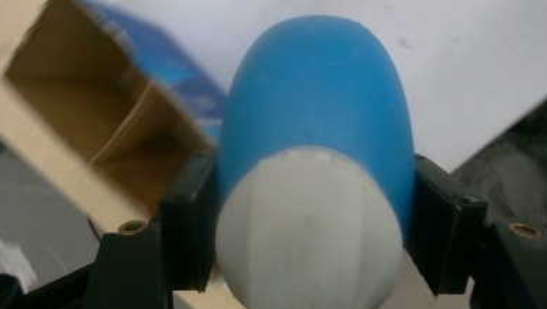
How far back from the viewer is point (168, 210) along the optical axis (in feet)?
0.23

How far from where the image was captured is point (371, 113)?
0.251ft

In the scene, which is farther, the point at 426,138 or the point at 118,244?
the point at 426,138

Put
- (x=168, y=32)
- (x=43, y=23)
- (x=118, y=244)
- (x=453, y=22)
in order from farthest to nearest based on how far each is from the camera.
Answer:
(x=168, y=32)
(x=453, y=22)
(x=43, y=23)
(x=118, y=244)

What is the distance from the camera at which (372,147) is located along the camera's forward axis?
7.3 centimetres

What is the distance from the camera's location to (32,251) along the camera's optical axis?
1.25 m

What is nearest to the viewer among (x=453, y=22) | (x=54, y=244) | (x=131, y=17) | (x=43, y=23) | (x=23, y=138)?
(x=43, y=23)

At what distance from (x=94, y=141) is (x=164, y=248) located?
26.6 cm

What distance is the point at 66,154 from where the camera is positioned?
461mm

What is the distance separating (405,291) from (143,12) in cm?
117.6

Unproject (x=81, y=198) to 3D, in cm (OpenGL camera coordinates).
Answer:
(-29.8, -6.9, -47.9)

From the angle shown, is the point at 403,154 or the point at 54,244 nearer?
the point at 403,154

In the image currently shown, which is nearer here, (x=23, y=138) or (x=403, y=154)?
(x=403, y=154)

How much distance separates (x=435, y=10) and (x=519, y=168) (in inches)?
11.62

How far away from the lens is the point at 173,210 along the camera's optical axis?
0.07m

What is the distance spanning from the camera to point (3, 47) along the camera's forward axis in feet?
1.41

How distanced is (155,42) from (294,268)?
0.32 meters

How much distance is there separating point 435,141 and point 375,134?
0.35 metres

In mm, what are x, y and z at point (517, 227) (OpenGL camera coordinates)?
(54, -16, -68)

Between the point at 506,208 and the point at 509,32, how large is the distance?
0.860ft

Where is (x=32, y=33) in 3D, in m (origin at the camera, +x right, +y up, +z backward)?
(-0.201, 0.101, -0.259)

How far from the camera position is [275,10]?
1.219 ft

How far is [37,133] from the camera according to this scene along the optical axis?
0.46 metres
